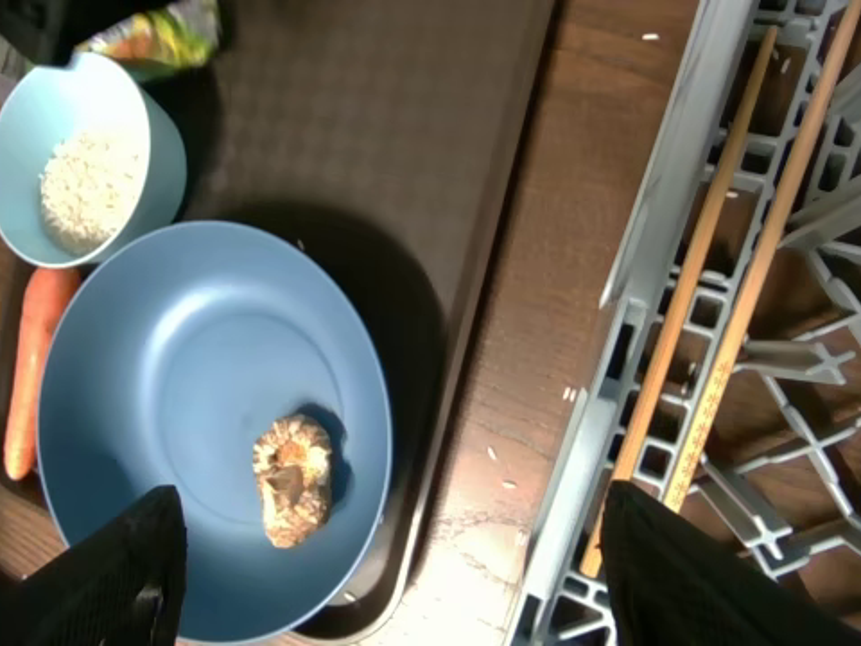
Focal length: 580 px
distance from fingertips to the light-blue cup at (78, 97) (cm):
35
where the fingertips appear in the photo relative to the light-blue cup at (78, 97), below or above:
below
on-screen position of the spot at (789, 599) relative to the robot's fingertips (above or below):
below
